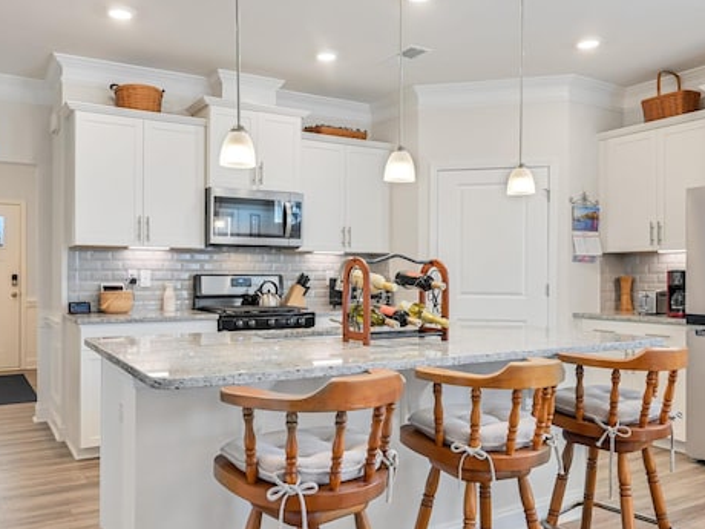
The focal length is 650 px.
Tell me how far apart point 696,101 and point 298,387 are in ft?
12.8

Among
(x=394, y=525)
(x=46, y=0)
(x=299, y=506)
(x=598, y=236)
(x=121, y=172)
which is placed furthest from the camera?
(x=598, y=236)

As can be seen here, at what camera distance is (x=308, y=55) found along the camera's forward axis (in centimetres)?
448

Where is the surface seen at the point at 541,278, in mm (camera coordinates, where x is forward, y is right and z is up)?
(5007, 1440, -109)

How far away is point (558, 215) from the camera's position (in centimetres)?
501

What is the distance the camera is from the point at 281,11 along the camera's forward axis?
3.73 metres

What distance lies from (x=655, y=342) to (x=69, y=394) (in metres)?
3.53

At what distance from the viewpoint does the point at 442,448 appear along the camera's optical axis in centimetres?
205

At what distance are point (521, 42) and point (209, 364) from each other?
3103mm

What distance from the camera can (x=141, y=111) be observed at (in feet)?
14.5

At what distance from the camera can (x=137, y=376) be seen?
1800 millimetres

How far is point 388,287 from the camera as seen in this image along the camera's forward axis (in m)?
2.63

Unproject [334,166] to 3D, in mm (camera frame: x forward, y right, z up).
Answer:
(5305, -147, 795)

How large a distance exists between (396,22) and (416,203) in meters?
1.66

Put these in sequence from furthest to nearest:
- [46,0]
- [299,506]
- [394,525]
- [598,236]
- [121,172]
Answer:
[598,236]
[121,172]
[46,0]
[394,525]
[299,506]

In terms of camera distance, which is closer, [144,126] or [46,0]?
[46,0]

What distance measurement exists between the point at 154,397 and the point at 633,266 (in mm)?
4345

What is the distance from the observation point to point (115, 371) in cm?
231

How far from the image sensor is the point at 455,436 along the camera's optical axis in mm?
2037

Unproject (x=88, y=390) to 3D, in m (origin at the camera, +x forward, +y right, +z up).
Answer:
(3.96, -1.65, -0.79)

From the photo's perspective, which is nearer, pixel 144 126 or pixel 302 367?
pixel 302 367

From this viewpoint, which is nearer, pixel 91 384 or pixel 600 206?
pixel 91 384

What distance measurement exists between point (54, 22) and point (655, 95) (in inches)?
168
